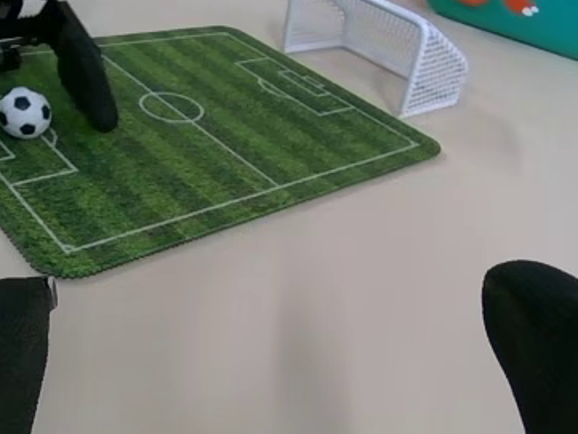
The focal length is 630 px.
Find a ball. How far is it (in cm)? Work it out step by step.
Pixel: (24, 111)
Edges: (24, 87), (24, 138)
Span in pixels = 138 - 87 = 51 px
Real span ≈ 2.2 cm
Depth = focal length · real span / span in pixels = 630 · 2.2 / 51 = 27.2 cm
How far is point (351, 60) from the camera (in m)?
0.431
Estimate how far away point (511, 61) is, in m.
0.491
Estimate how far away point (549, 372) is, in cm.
8.2
